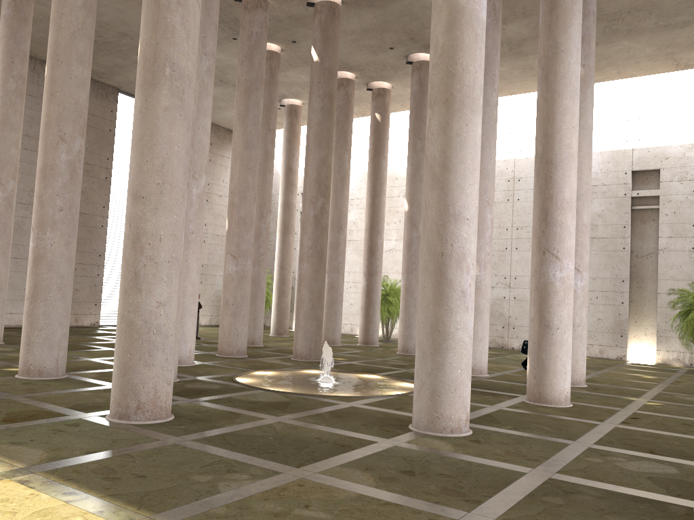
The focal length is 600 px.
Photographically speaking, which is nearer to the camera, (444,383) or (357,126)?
(444,383)

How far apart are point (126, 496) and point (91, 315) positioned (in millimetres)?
22392

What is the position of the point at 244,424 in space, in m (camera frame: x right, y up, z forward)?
(-1.39, -2.22, 8.13)

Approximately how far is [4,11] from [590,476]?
1864cm

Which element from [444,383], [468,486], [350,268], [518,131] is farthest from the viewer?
[350,268]

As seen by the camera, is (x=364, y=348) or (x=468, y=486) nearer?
(x=468, y=486)

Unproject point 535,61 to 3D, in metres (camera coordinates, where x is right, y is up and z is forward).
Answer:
(6.67, 7.00, 21.23)

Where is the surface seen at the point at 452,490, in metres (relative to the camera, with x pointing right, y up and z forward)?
(1.00, -2.20, 5.73)

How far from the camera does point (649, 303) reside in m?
22.8

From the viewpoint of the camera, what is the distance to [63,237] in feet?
36.9

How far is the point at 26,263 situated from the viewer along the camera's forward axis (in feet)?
76.3

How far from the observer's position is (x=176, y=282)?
8225 millimetres

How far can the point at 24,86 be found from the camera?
17.2 meters

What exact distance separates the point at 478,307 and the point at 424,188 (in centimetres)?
744

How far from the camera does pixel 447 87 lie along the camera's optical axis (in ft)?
27.8

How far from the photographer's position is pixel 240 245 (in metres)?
16.8

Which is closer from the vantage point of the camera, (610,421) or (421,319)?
(421,319)

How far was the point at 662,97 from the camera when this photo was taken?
23.0 meters

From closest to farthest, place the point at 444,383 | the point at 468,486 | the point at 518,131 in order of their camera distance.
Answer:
the point at 468,486 → the point at 444,383 → the point at 518,131

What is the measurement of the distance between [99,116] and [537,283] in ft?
69.7

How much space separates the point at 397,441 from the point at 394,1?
14007 mm

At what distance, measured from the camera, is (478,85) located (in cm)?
853

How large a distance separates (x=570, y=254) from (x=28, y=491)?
31.4 ft
